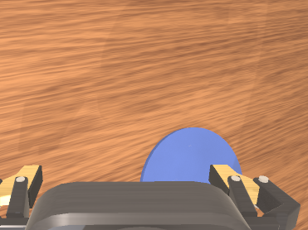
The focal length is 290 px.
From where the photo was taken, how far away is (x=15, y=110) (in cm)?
18.0

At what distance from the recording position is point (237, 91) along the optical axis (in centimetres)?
28.3

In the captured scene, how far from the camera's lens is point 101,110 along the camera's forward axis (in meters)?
0.21

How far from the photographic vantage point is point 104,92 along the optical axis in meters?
0.21

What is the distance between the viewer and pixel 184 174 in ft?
0.79

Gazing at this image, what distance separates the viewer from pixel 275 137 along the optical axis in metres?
0.30

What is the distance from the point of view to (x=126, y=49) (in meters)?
0.23
